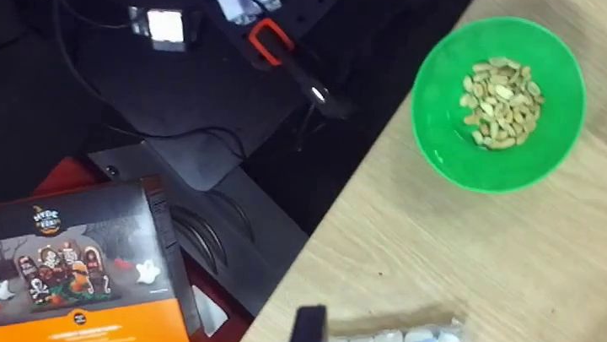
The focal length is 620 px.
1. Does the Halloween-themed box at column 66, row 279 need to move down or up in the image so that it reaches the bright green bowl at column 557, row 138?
Up.
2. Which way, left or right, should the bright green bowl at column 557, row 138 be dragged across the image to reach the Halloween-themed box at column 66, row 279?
Left.
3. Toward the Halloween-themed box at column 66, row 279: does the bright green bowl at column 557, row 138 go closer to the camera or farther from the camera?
Farther.
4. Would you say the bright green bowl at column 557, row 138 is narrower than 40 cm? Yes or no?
Yes.
